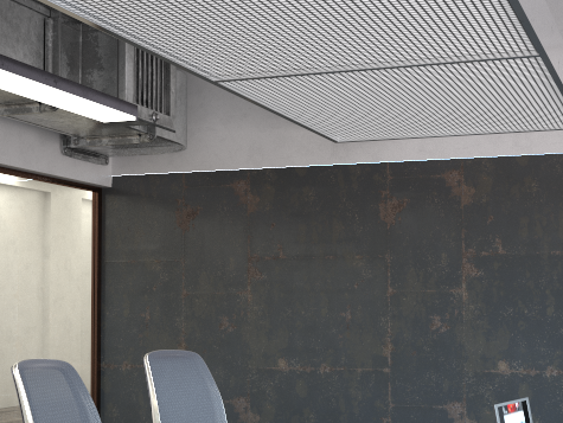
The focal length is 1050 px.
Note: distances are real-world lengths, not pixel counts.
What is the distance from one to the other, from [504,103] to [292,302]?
4009mm

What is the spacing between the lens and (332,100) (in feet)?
15.8

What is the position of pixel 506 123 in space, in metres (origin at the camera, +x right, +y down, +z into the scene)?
(1.16, -0.45, 5.38)

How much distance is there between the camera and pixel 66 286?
8755 millimetres

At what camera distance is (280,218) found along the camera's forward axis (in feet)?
28.4

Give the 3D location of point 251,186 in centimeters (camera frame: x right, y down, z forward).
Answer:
(-24, -20, 877)

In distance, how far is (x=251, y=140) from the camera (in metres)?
8.80

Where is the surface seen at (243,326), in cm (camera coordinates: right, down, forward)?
(-31, 95, 868)

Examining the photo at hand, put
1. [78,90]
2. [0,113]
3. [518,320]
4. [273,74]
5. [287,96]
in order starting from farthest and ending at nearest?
[518,320] > [0,113] > [78,90] > [287,96] > [273,74]

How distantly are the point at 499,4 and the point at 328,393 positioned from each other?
18.0 ft

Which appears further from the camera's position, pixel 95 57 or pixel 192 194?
pixel 192 194

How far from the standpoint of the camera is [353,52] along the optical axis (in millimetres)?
3929

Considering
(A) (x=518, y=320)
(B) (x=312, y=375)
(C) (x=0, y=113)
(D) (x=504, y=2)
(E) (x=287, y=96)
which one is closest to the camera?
(D) (x=504, y=2)

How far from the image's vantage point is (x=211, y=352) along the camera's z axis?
8.77 m

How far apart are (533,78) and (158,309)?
5281 millimetres

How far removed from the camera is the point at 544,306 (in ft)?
25.6

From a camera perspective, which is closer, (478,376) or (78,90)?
(78,90)

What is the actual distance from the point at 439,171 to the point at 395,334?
1330 mm

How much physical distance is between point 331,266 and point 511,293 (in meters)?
1.47

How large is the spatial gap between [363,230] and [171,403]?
3641mm

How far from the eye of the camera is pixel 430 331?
8.11 metres

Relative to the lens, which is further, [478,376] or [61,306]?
[61,306]

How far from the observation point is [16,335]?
8.07 metres
